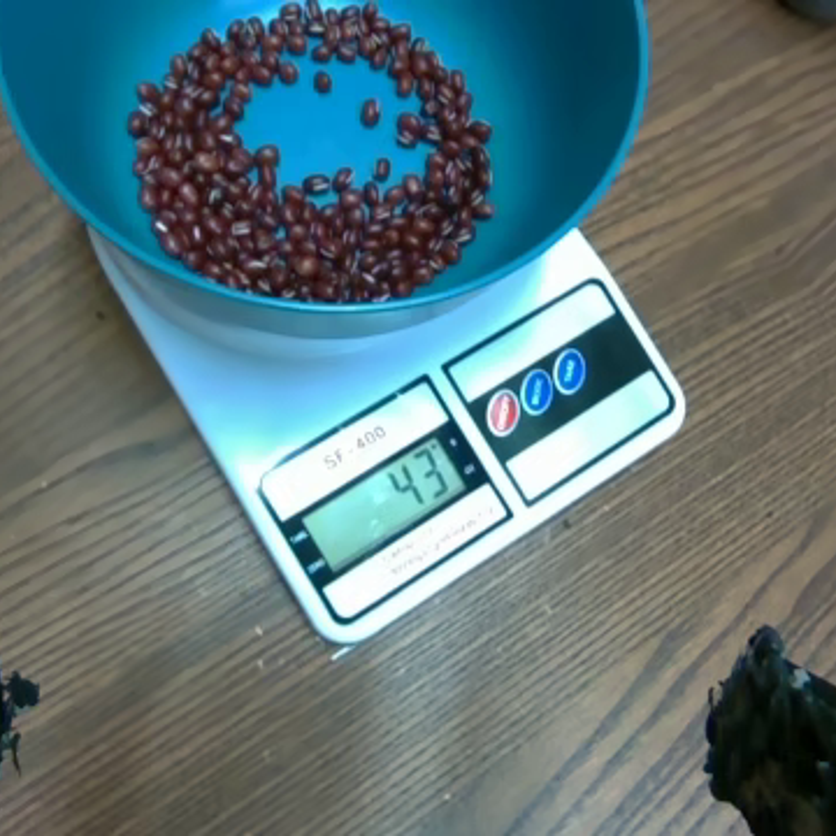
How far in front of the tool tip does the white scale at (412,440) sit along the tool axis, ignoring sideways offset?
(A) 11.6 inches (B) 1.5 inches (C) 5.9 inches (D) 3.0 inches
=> C
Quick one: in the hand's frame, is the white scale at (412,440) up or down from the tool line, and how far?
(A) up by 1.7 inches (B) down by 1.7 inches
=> B
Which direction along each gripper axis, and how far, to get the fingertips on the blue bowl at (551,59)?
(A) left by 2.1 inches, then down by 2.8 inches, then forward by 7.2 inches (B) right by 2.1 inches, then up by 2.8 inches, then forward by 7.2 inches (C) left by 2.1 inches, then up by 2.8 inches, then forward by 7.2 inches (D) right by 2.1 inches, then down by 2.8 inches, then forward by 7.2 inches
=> B
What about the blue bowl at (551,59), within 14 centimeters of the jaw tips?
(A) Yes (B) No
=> B
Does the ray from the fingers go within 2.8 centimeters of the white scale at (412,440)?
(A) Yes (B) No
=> B
